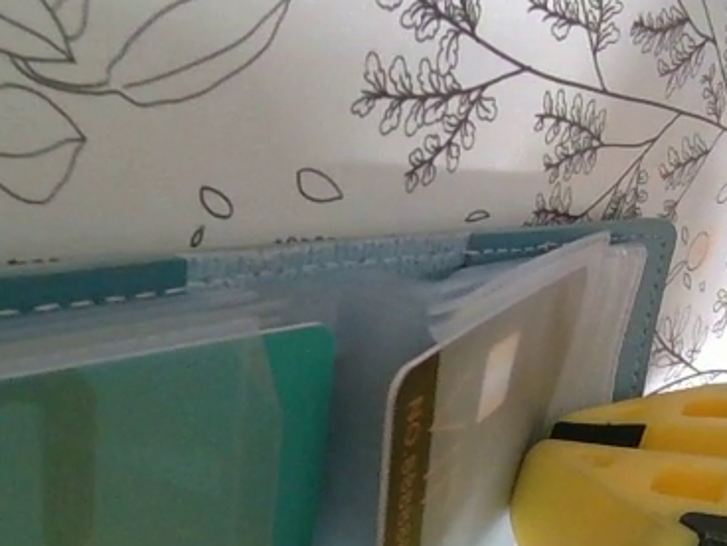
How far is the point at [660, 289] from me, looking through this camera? 149mm
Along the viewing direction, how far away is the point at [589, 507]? 102mm
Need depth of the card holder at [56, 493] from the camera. 67mm
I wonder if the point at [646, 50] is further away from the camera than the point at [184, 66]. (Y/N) Y
